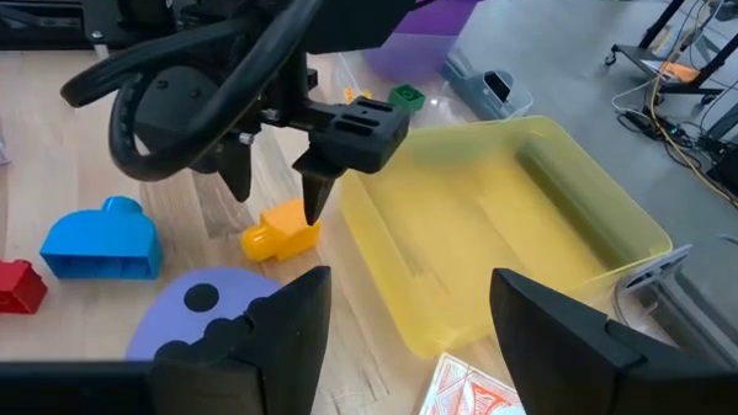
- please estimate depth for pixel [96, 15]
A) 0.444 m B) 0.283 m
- A)
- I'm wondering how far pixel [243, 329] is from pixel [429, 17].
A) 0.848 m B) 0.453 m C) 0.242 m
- B)
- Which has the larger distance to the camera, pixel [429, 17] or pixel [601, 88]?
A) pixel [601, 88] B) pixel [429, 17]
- A)
